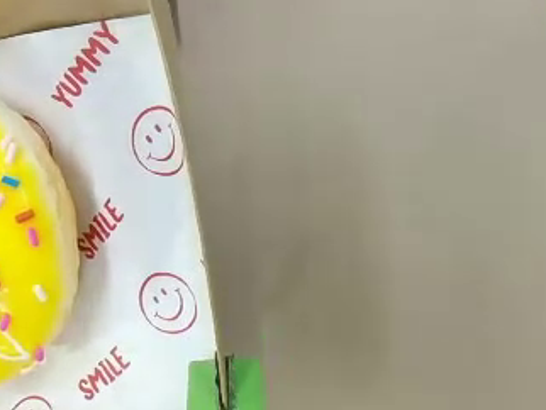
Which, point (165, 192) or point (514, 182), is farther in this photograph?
point (514, 182)

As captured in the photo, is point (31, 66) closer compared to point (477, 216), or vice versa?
point (31, 66)

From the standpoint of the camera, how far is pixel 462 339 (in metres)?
0.383

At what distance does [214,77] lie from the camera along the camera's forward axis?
408 millimetres

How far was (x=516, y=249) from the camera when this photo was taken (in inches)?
14.63

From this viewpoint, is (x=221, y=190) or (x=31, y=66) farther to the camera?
(x=221, y=190)

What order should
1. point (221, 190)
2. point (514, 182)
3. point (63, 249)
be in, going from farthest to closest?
point (221, 190) > point (514, 182) > point (63, 249)

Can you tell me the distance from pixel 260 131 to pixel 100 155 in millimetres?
240

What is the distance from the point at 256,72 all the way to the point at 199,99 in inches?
1.74

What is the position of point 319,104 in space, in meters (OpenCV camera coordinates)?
(0.031, -0.065, 0.393)

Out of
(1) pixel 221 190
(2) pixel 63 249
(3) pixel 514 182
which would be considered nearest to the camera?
(2) pixel 63 249

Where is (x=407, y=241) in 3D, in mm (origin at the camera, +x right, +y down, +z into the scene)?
(87, 23, 387)

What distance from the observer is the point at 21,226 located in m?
0.145

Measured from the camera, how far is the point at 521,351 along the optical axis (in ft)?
1.230

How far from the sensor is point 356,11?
383 mm

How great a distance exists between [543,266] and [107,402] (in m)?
0.294

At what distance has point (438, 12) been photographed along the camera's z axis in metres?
0.371

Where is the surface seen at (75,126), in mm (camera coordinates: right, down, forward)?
(-57, -23, 170)

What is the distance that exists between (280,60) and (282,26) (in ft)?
0.075

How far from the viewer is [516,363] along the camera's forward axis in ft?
1.234

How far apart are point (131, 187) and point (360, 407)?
11.45 inches

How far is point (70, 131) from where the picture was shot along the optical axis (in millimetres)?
171

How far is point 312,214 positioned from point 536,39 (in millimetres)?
185
